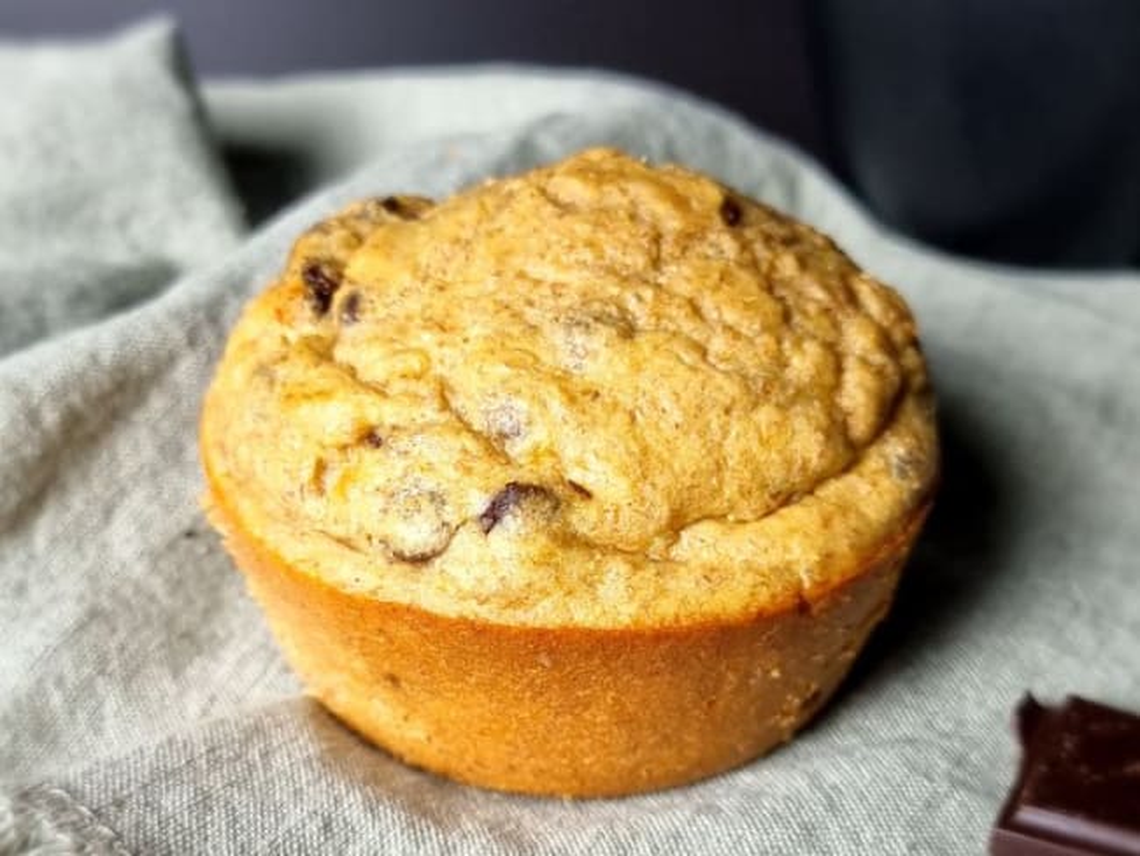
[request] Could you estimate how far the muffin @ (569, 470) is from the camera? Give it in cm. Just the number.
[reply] 22.3
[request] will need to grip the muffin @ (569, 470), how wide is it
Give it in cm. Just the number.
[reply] 7.0
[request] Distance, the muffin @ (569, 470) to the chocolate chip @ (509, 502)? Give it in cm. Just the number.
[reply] 0.7
